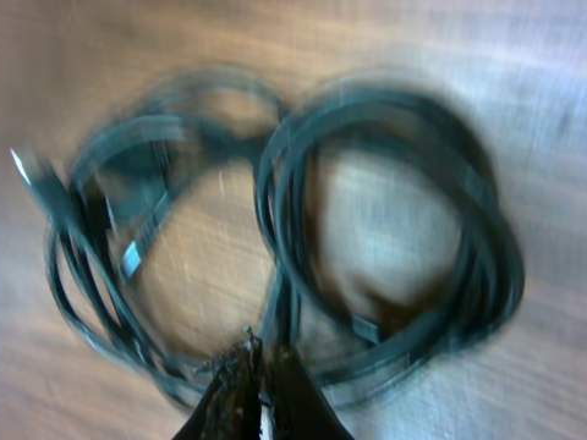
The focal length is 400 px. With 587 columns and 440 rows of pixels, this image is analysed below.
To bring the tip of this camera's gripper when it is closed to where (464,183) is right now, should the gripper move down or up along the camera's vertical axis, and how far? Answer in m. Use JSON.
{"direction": "up", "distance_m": 0.045}

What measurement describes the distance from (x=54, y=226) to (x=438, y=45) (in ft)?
0.59

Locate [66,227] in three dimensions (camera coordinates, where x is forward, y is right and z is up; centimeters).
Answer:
(17.5, -10.3, -0.4)

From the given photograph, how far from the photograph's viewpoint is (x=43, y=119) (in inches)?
7.56

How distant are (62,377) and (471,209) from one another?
21.7 centimetres

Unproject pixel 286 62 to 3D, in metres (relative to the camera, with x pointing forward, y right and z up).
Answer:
(0.144, -0.003, 0.057)

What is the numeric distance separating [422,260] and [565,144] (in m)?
0.05

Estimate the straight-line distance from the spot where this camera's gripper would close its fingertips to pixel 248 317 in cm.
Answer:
6.7

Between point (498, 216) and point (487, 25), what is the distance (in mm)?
57

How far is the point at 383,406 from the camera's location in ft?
0.48

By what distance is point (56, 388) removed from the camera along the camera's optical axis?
0.693 ft

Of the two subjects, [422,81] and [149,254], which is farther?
[149,254]

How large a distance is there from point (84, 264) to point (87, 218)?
0.075ft

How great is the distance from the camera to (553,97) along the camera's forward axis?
116 millimetres

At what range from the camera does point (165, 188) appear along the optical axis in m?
0.16

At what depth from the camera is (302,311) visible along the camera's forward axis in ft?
0.49

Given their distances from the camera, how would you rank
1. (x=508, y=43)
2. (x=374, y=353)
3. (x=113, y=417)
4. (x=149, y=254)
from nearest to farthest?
1. (x=508, y=43)
2. (x=374, y=353)
3. (x=149, y=254)
4. (x=113, y=417)

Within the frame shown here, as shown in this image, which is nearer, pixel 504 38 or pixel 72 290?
pixel 504 38

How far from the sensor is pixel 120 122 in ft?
0.56

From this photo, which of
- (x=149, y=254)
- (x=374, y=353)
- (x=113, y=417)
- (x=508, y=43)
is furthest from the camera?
(x=113, y=417)

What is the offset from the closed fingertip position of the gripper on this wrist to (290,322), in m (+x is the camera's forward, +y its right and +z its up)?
(0.056, 0.004, -0.004)

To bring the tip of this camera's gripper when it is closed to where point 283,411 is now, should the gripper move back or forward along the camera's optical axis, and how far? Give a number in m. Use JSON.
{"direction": "back", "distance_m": 0.028}

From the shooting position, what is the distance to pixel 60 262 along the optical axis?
19.6cm

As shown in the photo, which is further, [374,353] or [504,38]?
[374,353]

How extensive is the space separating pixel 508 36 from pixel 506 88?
15 mm

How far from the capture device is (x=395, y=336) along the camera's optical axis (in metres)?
0.14

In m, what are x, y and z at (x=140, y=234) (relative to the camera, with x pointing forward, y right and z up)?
(0.172, -0.068, -0.006)
